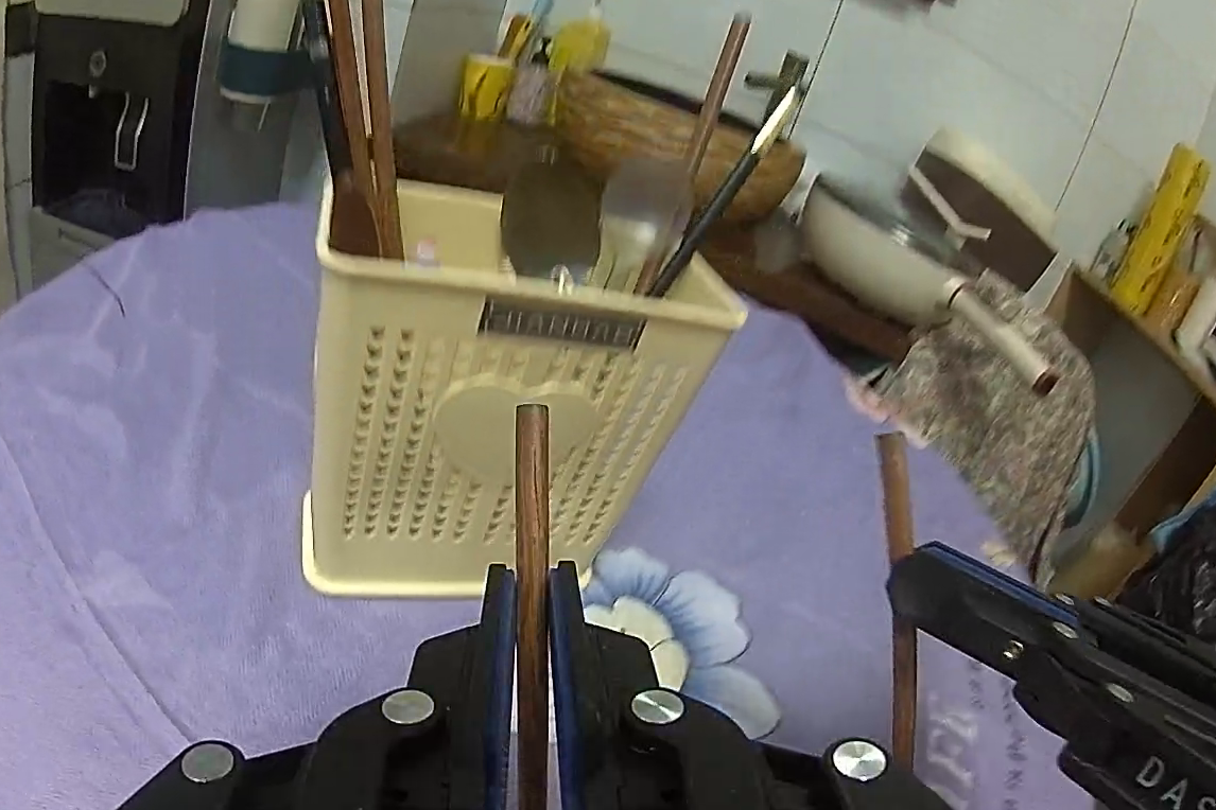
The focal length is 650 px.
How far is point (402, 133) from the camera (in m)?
0.864
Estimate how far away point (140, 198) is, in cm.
71.6
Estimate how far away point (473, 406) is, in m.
0.210
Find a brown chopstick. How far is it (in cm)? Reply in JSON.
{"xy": [533, 416], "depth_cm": 12.3}
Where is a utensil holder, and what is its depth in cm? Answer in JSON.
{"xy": [427, 358], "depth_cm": 19.6}
